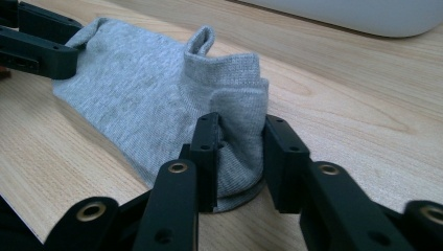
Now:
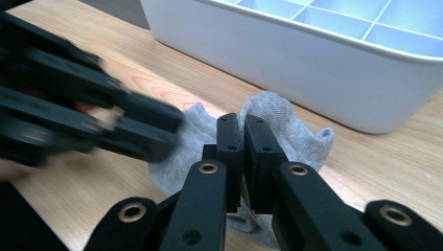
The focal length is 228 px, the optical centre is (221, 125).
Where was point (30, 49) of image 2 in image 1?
out of view
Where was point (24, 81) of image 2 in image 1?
out of view
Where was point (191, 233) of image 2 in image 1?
on the gripper
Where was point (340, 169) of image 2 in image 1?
[356, 86]
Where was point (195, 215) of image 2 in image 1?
on the gripper
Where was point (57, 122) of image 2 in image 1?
out of view
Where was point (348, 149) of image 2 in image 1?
[367, 60]
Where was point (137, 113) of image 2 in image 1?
moved
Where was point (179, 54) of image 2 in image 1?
out of view
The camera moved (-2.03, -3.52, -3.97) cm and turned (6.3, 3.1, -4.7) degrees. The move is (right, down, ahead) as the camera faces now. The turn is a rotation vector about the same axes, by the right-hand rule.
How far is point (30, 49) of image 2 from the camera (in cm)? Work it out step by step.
Same point in image 1: out of view, so can't triangulate
Depth ≈ 12.4 cm
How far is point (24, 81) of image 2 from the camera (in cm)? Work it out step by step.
Same point in image 1: out of view, so can't triangulate
Depth ≈ 12.5 cm
